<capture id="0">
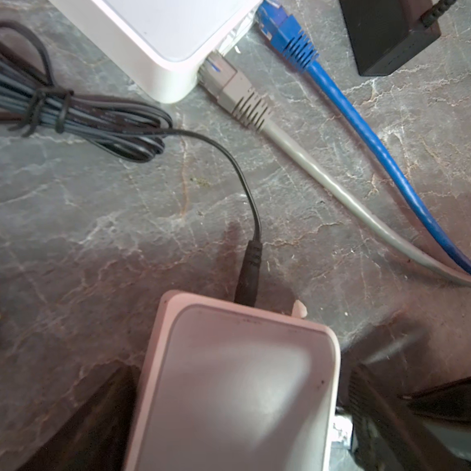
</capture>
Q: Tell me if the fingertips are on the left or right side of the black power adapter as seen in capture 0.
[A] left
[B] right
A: [A]
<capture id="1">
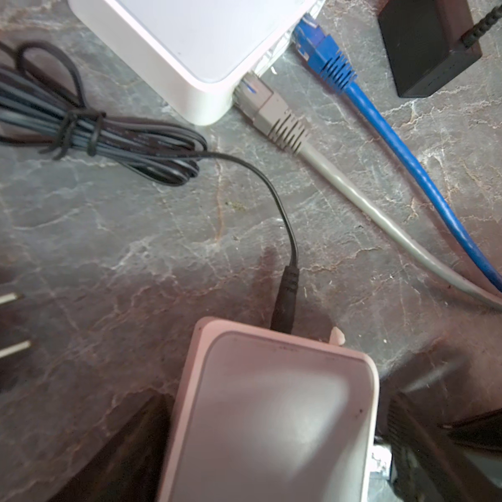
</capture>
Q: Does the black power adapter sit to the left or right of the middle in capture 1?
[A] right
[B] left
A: [A]
